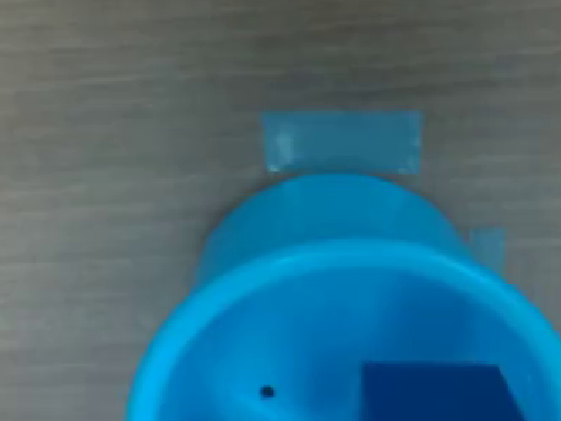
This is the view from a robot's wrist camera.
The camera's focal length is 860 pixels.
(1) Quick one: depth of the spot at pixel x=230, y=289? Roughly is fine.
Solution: Approximately 176 mm
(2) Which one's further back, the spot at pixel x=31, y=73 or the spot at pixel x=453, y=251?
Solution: The spot at pixel x=31, y=73
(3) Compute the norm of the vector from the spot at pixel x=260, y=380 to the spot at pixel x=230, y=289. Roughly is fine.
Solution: Approximately 93 mm
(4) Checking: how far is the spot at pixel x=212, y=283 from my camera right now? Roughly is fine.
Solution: Approximately 177 mm
